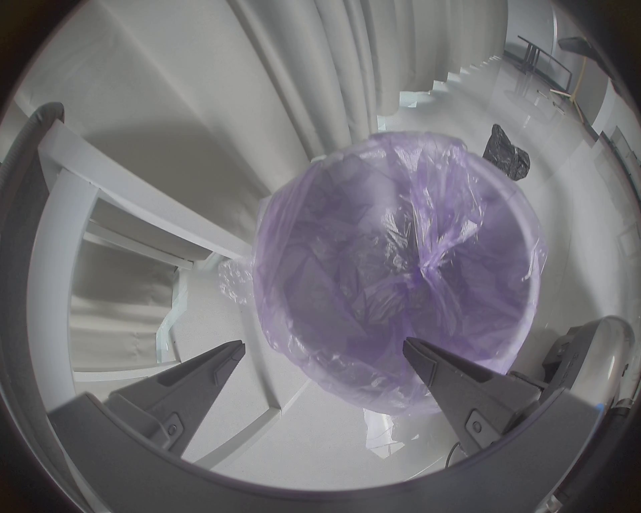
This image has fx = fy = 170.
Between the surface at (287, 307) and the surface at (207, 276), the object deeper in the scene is the surface at (207, 276).
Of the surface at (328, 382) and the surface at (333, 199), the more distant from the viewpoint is the surface at (333, 199).
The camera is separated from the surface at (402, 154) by fifteen centimetres.
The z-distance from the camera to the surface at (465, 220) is fourteen centimetres.
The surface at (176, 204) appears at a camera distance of thirteen centimetres.
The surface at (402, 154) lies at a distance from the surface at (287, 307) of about eighteen centimetres.
